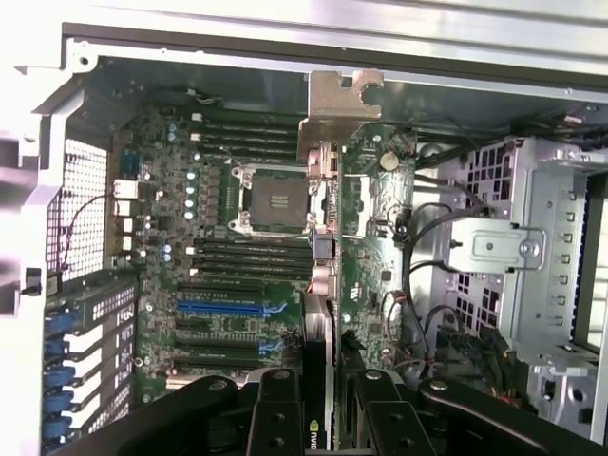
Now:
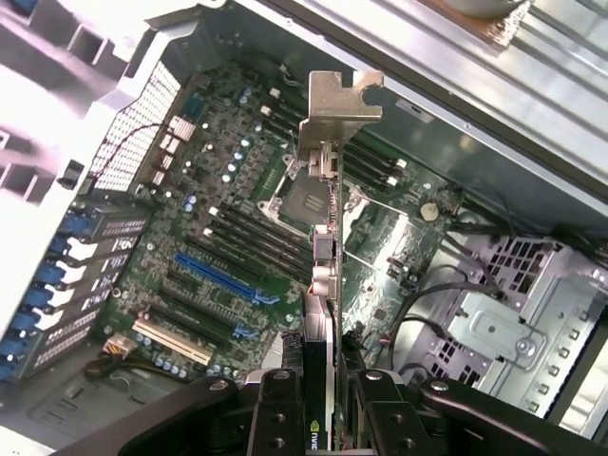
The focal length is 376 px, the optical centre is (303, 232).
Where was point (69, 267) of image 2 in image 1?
[76, 362]
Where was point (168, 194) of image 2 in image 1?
[143, 253]
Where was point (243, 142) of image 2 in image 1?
[189, 176]
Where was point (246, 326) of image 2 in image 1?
[268, 340]
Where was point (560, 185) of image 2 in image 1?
[487, 87]
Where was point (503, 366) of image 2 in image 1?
[516, 275]
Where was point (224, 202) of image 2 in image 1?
[197, 238]
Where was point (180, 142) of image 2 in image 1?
[130, 202]
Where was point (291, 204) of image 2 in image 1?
[259, 212]
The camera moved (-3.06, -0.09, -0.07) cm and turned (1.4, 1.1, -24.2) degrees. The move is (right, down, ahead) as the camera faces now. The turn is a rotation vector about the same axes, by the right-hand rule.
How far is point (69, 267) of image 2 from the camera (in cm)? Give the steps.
In image 1: (76, 362)
Lens distortion: small
With the camera's turn undone = (76, 362) rotated by (-1.4, -1.1, 24.2) degrees = (29, 265)
Shift in x = 29 - 69 = -40 px
Pixels from centre = 29 - 303 = -274 px
Depth = (focal length · move right - pixels from centre · move ahead) / shift = (376 · (-3.06) - (-274) · (-0.07)) / (-40) = (-1150.56 - 19.18) / (-40) = -1169.74 / (-40) = 29.2 cm
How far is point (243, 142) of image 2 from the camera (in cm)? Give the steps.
In image 1: (189, 176)
Lens distortion: small
With the camera's turn undone = (189, 176) rotated by (-1.4, -1.1, 24.2) degrees = (213, 142)
Shift in x = 213 - 243 = -30 px
Pixels from centre = 213 - 303 = -90 px
Depth = (focal length · move right - pixels from centre · move ahead) / shift = (376 · (-3.06) - (-90) · (-0.07)) / (-30) = (-1150.56 - 6.3) / (-30) = -1156.86 / (-30) = 38.6 cm
